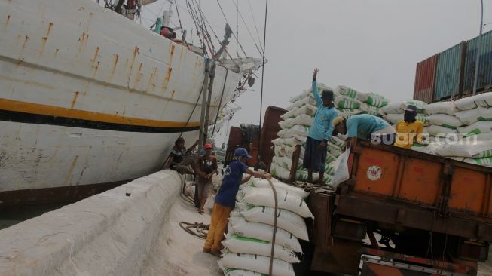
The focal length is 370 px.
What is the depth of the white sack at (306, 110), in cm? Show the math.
Opposite edges: (294, 110), (316, 111)
Physical size: about 33.5 cm
Apparent size = sqrt((316 - 294)^2 + (111 - 110)^2) = 22 px
Distance = focal length * physical size / apparent size = 370 * 33.5 / 22 = 563.4 cm
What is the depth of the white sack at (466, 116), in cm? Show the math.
Opposite edges: (455, 115), (481, 110)
Physical size: about 38.9 cm
Apparent size = sqrt((481 - 455)^2 + (115 - 110)^2) = 26 px
Distance = focal length * physical size / apparent size = 370 * 38.9 / 26 = 553.6 cm
